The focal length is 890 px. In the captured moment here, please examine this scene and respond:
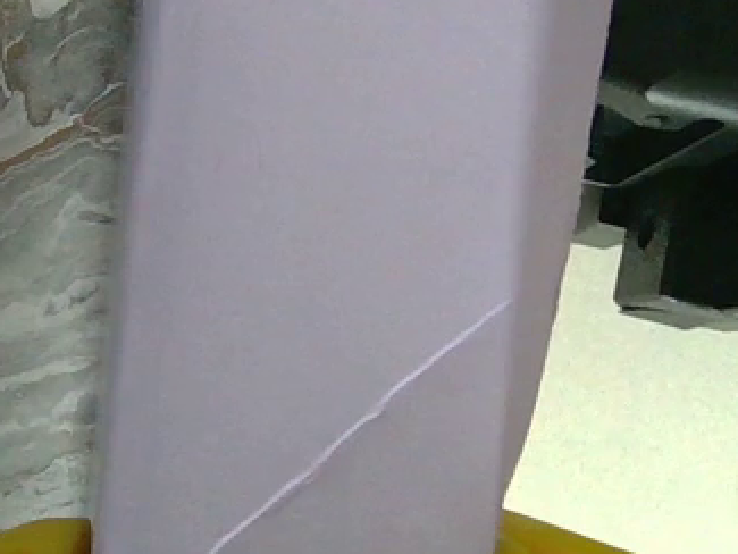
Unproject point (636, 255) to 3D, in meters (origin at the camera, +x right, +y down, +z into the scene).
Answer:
(0.039, -0.003, 0.138)

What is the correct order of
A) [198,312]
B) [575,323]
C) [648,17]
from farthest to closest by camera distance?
[575,323] → [648,17] → [198,312]

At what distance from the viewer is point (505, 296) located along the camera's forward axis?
0.079 m

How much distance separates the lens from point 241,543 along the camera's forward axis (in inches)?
2.96

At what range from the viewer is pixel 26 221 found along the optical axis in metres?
0.188

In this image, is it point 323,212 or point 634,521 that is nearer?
point 323,212

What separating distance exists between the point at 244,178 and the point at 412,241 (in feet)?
0.050

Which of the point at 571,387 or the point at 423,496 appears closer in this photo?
the point at 423,496

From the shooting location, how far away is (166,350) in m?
0.072

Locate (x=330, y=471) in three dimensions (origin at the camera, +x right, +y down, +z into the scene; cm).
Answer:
(-0.3, 1.6, 7.6)

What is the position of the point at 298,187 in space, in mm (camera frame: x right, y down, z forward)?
(-6, -7, 73)

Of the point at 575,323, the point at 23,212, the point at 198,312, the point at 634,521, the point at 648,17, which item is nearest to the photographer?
the point at 198,312

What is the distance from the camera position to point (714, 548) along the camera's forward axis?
1.007 feet

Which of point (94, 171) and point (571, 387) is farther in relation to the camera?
point (571, 387)

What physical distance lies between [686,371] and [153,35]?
0.836 feet

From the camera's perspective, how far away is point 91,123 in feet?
0.633

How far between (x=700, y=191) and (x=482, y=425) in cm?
6.3

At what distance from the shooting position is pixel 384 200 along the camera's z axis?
2.96 inches

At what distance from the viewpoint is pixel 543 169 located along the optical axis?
0.080m

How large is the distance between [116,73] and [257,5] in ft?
0.442

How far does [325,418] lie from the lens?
0.076m

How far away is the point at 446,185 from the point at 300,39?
0.057 ft

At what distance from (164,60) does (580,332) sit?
0.216m
